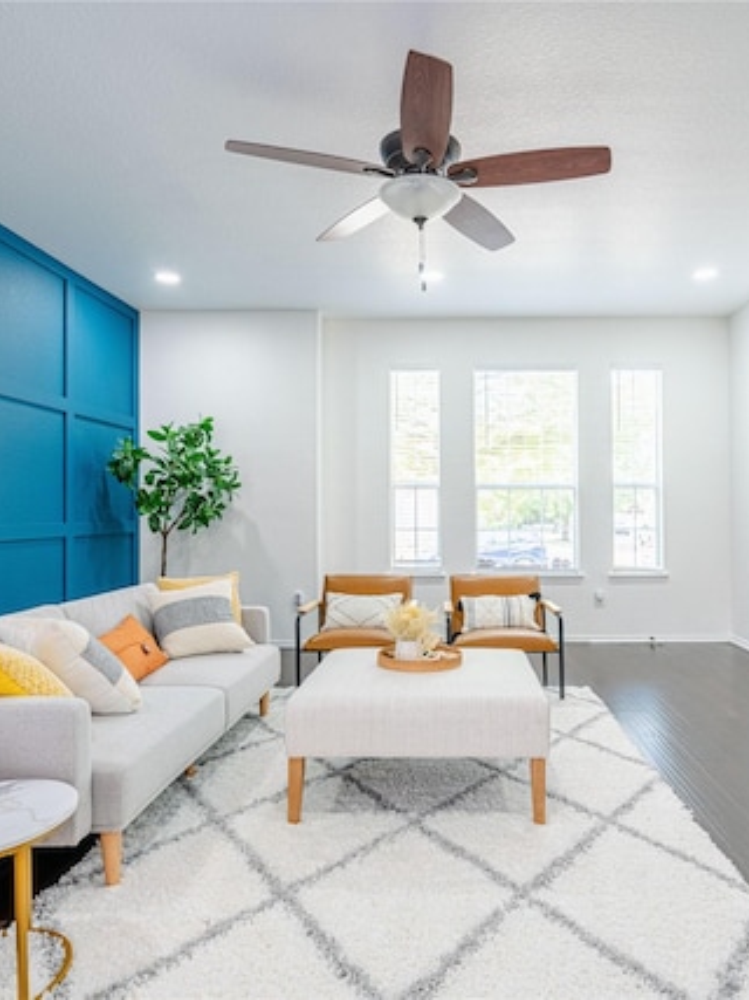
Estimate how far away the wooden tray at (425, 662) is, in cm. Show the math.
Edges: (377, 662), (462, 660)
Real span: about 38.6 cm
Apparent span = sqrt((462 - 377)^2 + (662 - 660)^2) = 85 px
Focal length: about 660 px
Distance from the camera = focal length * real span / apparent span = 660 * 38.6 / 85 = 299.7 cm
